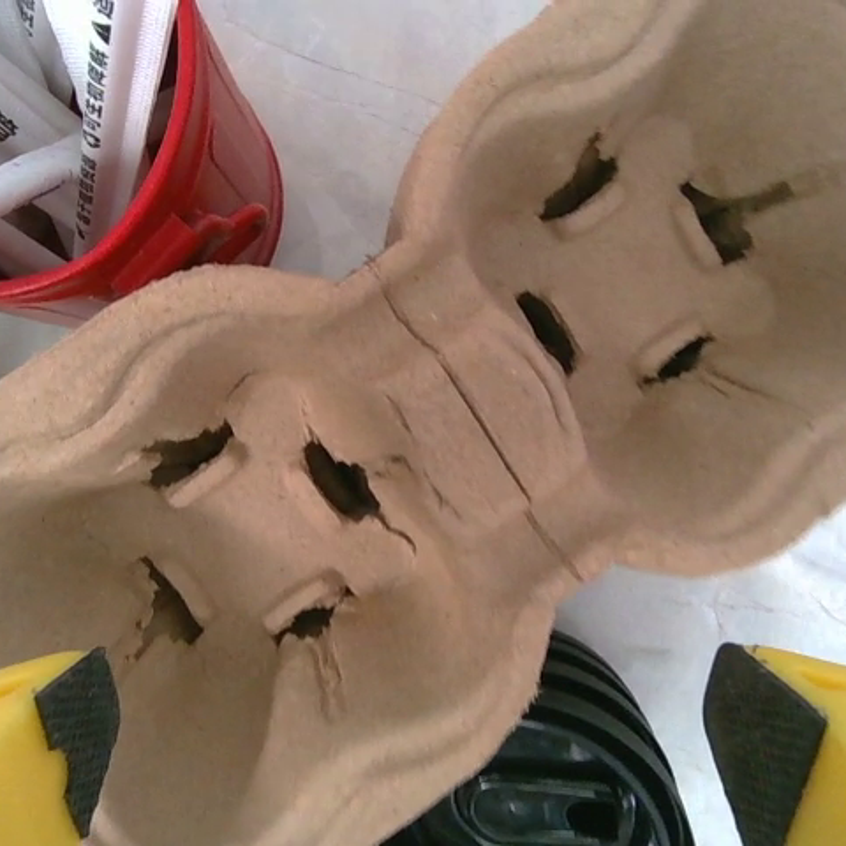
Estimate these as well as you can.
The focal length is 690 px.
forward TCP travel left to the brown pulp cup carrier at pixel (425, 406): 4.2 cm.
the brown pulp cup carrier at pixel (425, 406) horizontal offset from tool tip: Right 0.3 cm.
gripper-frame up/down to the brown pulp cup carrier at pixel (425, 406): Up 2.2 cm.
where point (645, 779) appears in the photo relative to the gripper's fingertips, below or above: Below.
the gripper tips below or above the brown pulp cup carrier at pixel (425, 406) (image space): Below.
